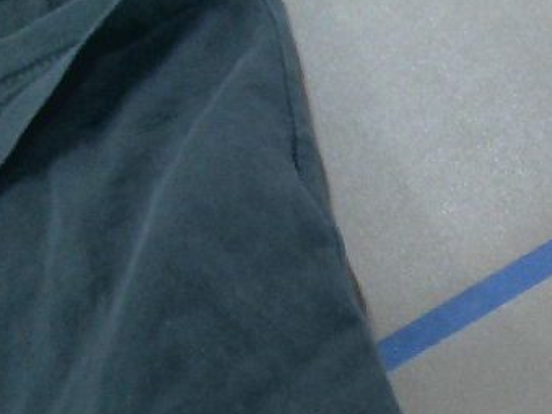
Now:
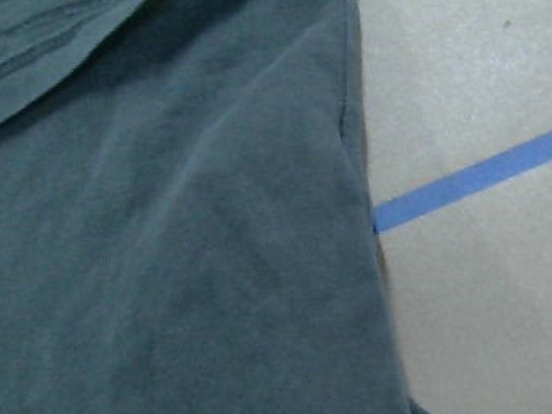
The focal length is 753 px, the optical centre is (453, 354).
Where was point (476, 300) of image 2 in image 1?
out of view
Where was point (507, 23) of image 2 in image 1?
out of view
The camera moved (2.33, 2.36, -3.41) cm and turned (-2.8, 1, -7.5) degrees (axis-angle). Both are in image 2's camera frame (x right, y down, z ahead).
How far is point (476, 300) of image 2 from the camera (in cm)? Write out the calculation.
Match in image 1: out of view, so can't triangulate
Depth by eye ≈ 24.8 cm
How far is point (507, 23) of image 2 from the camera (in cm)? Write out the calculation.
Match in image 1: out of view, so can't triangulate
Depth by eye ≈ 27.2 cm
